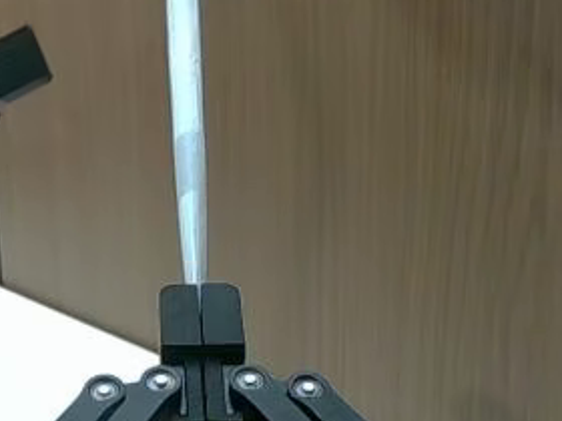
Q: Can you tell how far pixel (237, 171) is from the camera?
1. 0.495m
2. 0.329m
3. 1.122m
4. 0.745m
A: 1
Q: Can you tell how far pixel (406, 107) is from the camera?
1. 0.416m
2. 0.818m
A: 1
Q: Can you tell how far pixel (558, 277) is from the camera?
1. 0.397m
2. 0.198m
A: 1
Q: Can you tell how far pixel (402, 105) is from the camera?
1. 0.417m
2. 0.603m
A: 1
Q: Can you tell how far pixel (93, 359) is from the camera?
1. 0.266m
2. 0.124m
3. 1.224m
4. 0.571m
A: 4
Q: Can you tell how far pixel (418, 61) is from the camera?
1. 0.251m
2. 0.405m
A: 2
